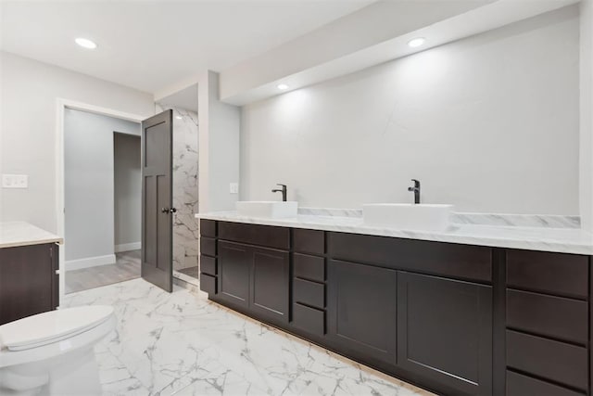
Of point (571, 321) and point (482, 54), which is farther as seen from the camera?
point (482, 54)

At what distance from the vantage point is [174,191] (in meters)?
3.84

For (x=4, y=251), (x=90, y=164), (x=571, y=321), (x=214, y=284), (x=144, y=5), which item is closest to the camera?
(x=571, y=321)

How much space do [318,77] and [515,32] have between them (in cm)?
139

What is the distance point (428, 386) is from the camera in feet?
5.21

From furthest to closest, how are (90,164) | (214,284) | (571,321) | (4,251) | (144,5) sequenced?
(90,164) → (214,284) → (144,5) → (4,251) → (571,321)

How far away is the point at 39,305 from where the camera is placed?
1696 millimetres

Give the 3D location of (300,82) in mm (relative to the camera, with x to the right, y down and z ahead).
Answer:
(38, -1068, 2615)

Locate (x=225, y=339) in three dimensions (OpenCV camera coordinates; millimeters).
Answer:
(-537, 1073, 2146)

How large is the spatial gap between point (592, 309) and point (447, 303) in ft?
1.74

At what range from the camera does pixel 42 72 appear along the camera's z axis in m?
2.86

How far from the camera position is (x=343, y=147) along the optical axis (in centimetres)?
246

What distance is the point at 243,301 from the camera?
8.11ft

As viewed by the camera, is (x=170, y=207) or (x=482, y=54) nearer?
(x=482, y=54)

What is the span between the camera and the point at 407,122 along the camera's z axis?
212 cm

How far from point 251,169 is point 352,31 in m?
1.70

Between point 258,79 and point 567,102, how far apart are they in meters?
2.27

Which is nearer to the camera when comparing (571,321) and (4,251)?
(571,321)

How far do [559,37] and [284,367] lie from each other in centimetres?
254

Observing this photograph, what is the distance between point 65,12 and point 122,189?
12.2 feet

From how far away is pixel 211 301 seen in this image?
9.56ft

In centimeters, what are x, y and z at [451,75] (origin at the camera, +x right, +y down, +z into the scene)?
(106, -84, 194)

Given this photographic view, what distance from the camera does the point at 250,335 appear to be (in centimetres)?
222
